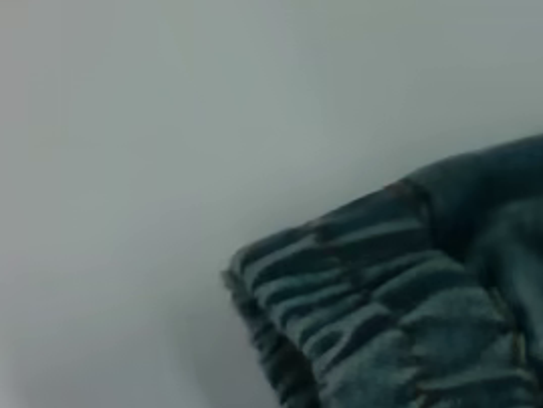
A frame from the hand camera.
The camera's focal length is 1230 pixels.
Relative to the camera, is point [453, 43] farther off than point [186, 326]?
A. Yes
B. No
A. Yes
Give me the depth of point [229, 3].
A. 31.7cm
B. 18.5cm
A. 31.7cm
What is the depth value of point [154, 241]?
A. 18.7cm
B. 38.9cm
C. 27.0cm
C. 27.0cm
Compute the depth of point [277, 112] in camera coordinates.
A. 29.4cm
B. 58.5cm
A. 29.4cm
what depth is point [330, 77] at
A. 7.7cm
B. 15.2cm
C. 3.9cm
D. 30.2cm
D. 30.2cm
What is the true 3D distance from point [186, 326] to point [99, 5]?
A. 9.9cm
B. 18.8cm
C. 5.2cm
A. 9.9cm
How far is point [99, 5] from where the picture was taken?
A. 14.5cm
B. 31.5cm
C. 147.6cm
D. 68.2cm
B. 31.5cm
